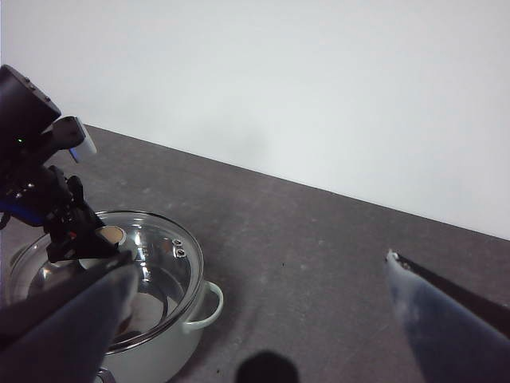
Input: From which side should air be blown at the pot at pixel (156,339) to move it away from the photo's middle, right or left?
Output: right
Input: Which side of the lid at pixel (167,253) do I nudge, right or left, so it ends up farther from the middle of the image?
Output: right
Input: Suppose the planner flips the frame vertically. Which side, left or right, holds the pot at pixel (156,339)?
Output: left
